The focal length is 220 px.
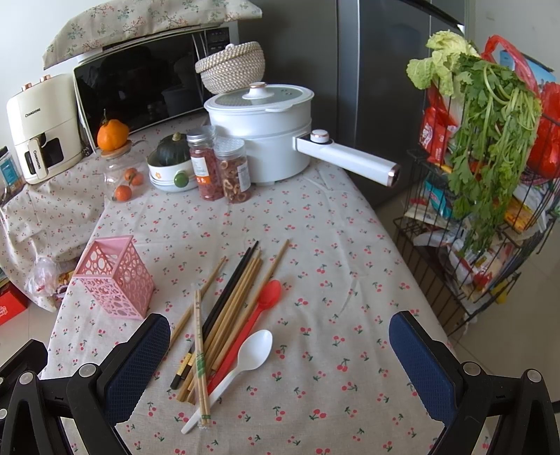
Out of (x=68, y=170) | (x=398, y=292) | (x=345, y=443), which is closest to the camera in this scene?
(x=345, y=443)

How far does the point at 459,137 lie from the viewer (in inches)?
9.72

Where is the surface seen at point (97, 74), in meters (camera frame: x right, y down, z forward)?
(-0.458, -0.401, 0.429)

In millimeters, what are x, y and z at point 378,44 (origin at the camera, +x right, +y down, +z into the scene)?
(256, -503, 511)

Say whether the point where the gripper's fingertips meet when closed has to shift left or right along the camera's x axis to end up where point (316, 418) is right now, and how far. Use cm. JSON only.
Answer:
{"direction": "right", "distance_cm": 3.5}

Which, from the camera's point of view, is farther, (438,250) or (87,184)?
(87,184)

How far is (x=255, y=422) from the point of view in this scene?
0.721ft

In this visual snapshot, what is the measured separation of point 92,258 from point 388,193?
97.2cm

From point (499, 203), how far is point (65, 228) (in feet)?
3.304

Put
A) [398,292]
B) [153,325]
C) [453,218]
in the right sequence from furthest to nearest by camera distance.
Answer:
[453,218], [398,292], [153,325]

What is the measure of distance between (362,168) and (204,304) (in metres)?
0.332

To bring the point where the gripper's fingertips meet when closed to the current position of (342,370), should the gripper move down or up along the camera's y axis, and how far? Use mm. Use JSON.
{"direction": "down", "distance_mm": 116}

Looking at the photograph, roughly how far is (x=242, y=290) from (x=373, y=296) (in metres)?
0.180

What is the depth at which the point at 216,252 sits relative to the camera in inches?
16.46

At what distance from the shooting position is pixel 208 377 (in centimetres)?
25.8

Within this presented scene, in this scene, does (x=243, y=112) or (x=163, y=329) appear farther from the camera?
(x=243, y=112)

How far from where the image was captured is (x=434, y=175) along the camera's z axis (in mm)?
434

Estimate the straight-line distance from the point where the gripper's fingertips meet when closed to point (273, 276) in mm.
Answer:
248

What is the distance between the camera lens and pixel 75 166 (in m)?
0.563

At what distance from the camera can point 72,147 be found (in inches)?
21.23

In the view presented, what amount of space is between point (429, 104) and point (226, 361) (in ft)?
1.724

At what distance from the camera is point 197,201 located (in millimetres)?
527

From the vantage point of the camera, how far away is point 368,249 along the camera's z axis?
0.401 m

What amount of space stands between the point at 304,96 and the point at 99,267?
0.478 metres

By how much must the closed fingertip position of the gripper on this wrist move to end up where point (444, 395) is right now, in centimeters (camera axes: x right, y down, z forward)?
(5.0, 1.3, -7.2)

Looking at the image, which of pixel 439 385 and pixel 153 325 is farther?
pixel 153 325

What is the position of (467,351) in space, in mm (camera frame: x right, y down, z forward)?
(511, 318, 521)
